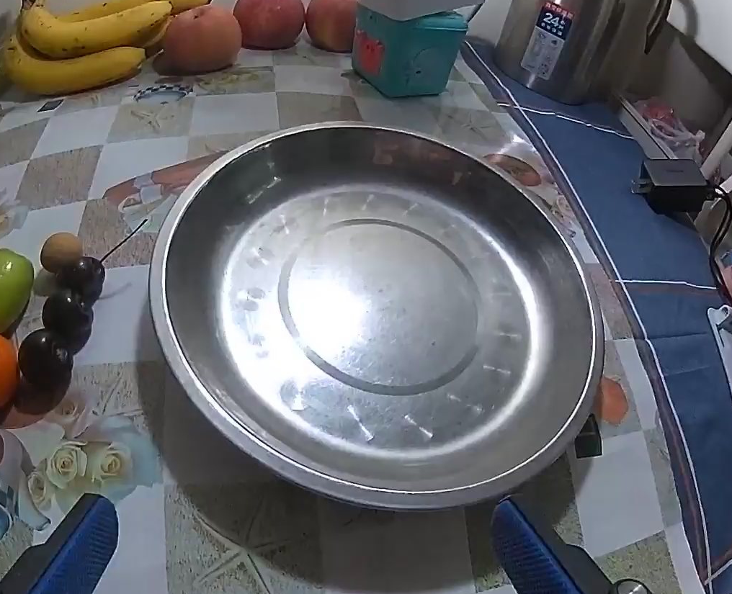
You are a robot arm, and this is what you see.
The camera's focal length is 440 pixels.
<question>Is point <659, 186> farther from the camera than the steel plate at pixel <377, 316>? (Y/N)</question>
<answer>Y</answer>
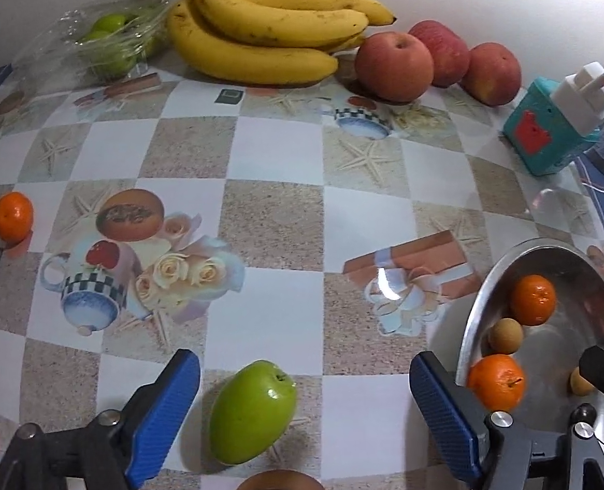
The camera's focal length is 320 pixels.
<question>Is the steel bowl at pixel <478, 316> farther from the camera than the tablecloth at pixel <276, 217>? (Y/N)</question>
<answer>N</answer>
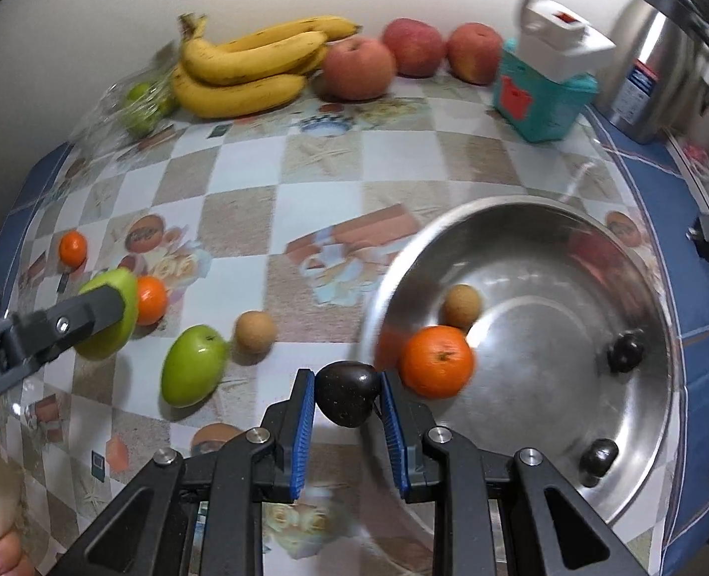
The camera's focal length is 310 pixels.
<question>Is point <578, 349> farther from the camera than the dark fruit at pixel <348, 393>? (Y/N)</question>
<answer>Y</answer>
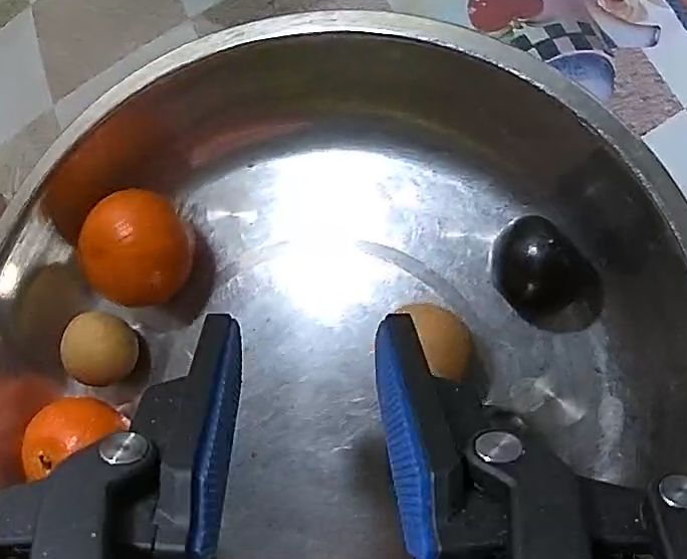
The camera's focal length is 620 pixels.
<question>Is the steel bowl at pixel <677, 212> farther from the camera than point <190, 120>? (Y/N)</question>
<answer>N</answer>
